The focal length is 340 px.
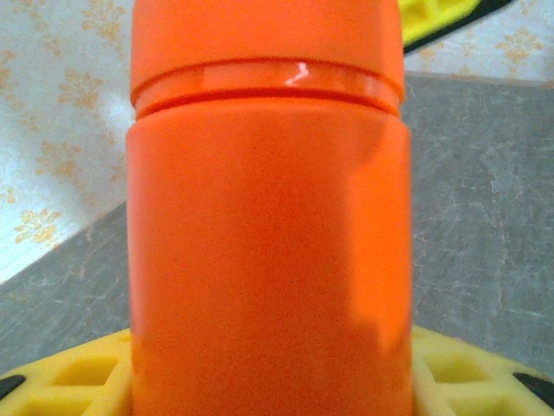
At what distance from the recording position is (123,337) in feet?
0.25

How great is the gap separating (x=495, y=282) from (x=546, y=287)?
0.04 m

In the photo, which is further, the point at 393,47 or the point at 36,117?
the point at 36,117

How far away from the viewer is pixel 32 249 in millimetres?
452

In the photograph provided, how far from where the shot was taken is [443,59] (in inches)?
23.69

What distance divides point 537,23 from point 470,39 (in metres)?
0.09

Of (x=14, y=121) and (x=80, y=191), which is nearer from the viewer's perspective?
(x=14, y=121)

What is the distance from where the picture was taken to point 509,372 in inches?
2.35

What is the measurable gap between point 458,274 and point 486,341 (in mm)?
62

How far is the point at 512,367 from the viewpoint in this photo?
0.199 ft

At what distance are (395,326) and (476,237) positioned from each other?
0.32 m

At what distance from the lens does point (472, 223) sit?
1.091 feet

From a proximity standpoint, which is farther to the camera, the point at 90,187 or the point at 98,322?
the point at 90,187

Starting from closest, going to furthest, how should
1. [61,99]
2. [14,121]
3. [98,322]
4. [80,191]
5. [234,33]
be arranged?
[234,33], [98,322], [14,121], [61,99], [80,191]

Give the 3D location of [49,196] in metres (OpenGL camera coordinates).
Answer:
(-0.296, 0.017, -0.448)

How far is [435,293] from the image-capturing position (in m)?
0.29

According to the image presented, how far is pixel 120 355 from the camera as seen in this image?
0.223 feet

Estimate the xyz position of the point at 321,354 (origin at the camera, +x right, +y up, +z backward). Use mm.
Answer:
(7, -22, -50)

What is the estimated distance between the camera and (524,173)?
0.36m

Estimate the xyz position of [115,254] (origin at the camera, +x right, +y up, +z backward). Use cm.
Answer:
(-19.8, -5.7, -42.6)

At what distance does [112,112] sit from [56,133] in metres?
0.08

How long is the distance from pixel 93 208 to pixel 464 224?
0.48 metres

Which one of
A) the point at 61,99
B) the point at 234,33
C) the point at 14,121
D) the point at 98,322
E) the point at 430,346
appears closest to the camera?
the point at 234,33
